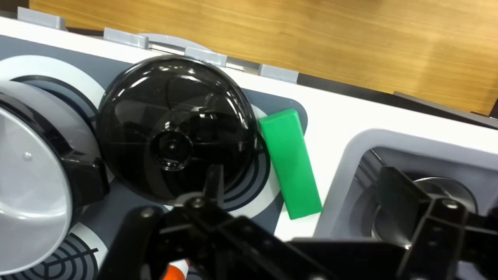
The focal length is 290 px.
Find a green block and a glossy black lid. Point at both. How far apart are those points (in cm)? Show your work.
Green block: pixel (281, 125), depth: about 21.2 cm
Glossy black lid: pixel (177, 125), depth: about 20.9 cm
Gap in the image plane: about 7.6 cm
Depth gap = 21.2 - 20.9 = 0.3 cm
Distance = sqrt(gap in the image plane^2 + depth gap^2) = sqrt(7.6^2 + 0.3^2) = 7.6 cm
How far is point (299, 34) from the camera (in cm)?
69.3
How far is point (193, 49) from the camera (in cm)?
23.1
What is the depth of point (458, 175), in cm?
31.9
